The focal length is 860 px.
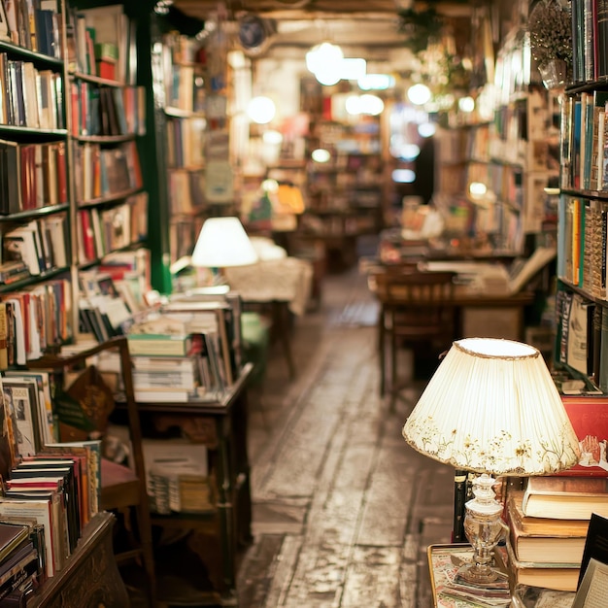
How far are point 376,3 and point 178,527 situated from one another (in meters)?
4.60

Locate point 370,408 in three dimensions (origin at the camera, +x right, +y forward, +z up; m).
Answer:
(0.47, 6.02, -0.73)

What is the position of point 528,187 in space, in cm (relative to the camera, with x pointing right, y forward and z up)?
(144, 551, 74)

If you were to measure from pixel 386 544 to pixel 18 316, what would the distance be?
76.5 inches

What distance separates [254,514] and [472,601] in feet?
7.76

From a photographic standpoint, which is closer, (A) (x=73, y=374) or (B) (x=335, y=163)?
(A) (x=73, y=374)

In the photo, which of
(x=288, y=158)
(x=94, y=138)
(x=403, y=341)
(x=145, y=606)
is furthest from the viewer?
(x=288, y=158)

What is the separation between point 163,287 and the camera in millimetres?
5434

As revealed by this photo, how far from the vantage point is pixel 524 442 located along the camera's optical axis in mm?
1890

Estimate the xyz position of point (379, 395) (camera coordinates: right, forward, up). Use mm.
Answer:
(552, 6301, -673)

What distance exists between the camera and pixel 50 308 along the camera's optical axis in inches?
147

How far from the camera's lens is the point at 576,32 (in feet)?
9.21

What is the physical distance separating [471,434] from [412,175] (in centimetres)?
1324

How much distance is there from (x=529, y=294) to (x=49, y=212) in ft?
10.8

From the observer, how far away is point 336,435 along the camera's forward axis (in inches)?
216

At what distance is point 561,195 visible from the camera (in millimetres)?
3348

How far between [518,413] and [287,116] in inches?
429

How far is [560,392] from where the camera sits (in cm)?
251

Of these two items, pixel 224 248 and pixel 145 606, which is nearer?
pixel 145 606

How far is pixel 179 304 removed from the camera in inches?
153

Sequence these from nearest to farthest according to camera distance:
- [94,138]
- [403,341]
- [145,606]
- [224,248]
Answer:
[145,606] < [94,138] < [224,248] < [403,341]

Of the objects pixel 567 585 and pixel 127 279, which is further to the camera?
pixel 127 279

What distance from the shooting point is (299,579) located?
145 inches
